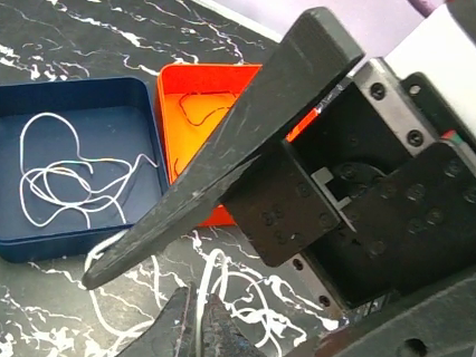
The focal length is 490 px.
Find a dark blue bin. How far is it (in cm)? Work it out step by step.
Location: (106, 108)
Edges: (65, 81), (80, 254)
Size in pixels = √((80 − 65)² + (254 − 81)²) = 174 px
True size ≈ 19.8 cm
Distance = focal length × true size / size in pixels = 490 × 19.8 / 174 = 55.8 cm
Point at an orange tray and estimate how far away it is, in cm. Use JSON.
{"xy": [198, 87], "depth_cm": 60.9}
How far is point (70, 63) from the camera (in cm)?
61.0
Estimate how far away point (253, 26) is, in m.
0.688
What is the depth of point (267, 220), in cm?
19.9
